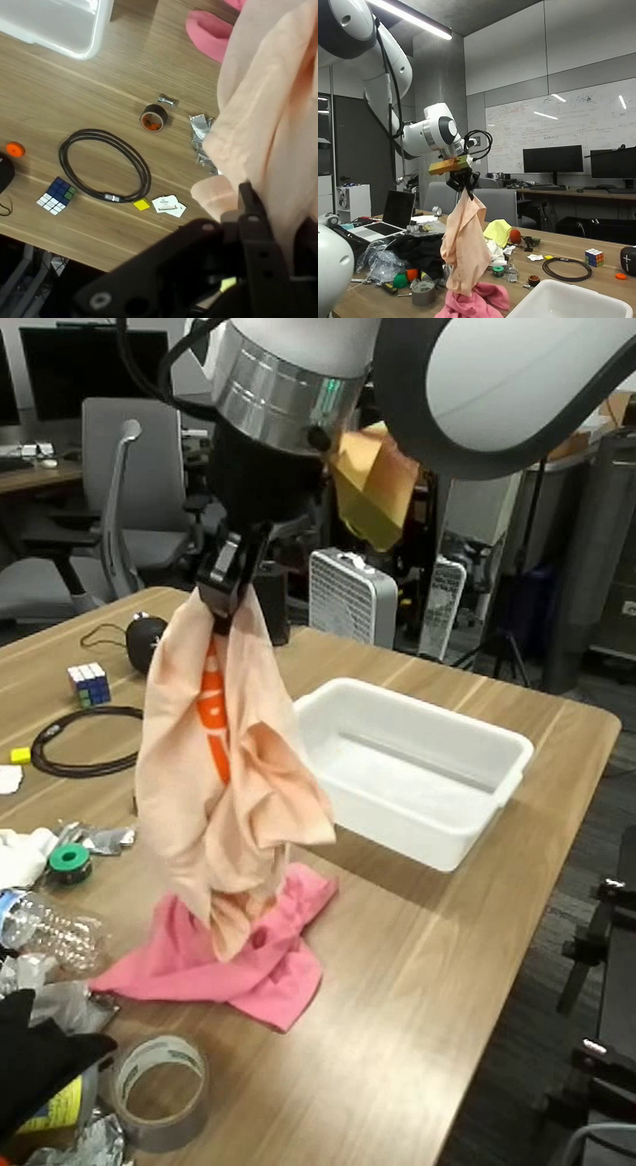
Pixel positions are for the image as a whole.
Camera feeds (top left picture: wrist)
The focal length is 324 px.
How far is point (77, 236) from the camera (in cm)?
100.8
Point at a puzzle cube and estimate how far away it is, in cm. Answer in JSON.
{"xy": [57, 196], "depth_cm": 83.7}
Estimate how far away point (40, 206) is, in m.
0.94
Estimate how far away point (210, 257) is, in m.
0.12
